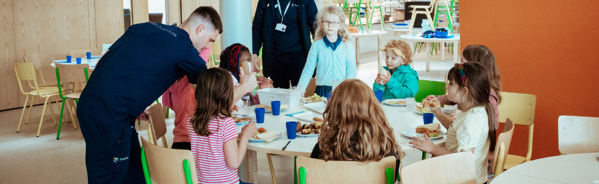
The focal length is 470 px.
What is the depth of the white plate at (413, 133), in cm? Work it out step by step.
Edge pixels: (401, 131), (445, 135)
Actual size ≈ 21.0 cm
Apparent size = √((445 - 401)² + (135 - 131)²) = 44 px
Depth = focal length · actual size / apparent size = 470 · 21.0 / 44 = 224.3 cm
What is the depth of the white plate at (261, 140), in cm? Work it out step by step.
Edge pixels: (249, 142), (280, 132)
Actual size ≈ 15.1 cm
Apparent size = √((280 - 249)² + (142 - 132)²) = 33 px
Depth = focal length · actual size / apparent size = 470 · 15.1 / 33 = 215.1 cm
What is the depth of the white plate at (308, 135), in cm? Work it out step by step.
Edge pixels: (295, 134), (318, 134)
Actual size ≈ 10.8 cm
Apparent size = 318 - 295 = 23 px
Depth = focal length · actual size / apparent size = 470 · 10.8 / 23 = 220.7 cm
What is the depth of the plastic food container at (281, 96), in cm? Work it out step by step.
Edge pixels: (254, 91), (300, 95)
Actual size ≈ 29.6 cm
Apparent size = √((300 - 254)² + (95 - 91)²) = 46 px
Depth = focal length · actual size / apparent size = 470 · 29.6 / 46 = 302.4 cm
